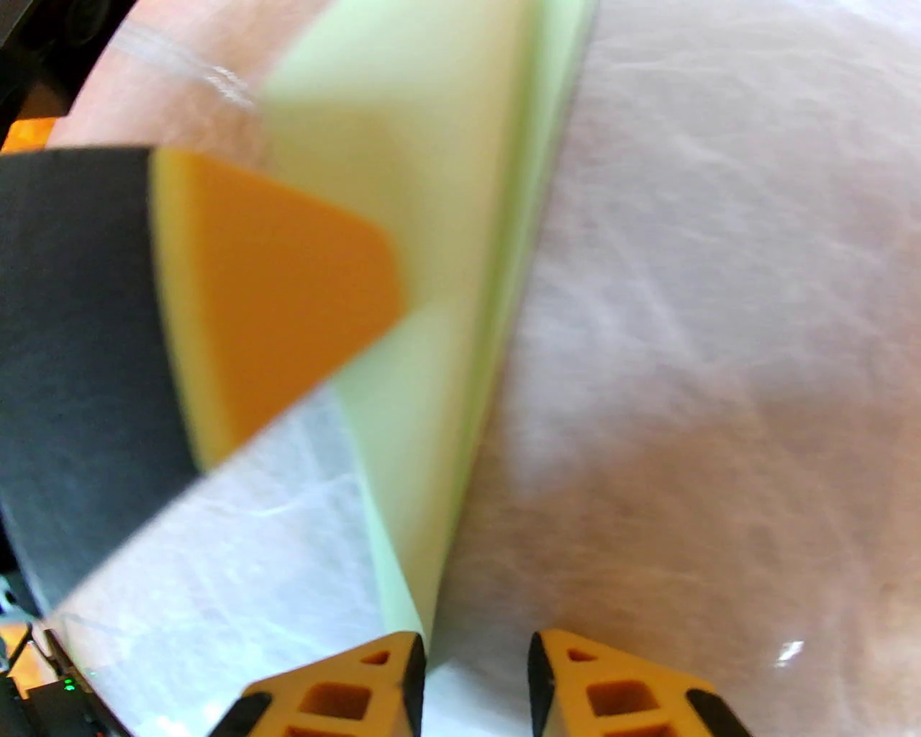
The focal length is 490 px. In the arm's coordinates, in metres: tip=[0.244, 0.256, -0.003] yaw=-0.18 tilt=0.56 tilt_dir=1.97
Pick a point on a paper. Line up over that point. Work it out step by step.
Paper: pixel (401, 132)
Spot straight below the gripper: (491, 622)
Error right in the picture ~ -0.024 m
Error up in the picture ~ 0.117 m
Picture right, in the arm's axes = (cos(yaw), sin(yaw)) = (cos(-0.18), sin(-0.18)) = (0.984, -0.179)
Picture up, in the arm's axes = (-sin(yaw), cos(yaw)) = (0.179, 0.984)
Move = error right * picture right + error up * picture up = -0.024 * (0.984, -0.179) + 0.117 * (0.179, 0.984) = (-0.003, 0.119) m
Target = tip + move = (0.244, 0.256) + (-0.003, 0.119) = (0.241, 0.375) m
Distance to move = sqrt((-0.003)**2 + 0.119**2) = 0.119 m
Lined up to begin with (within 0.02 m)? 0.119 >= 0.02, so no
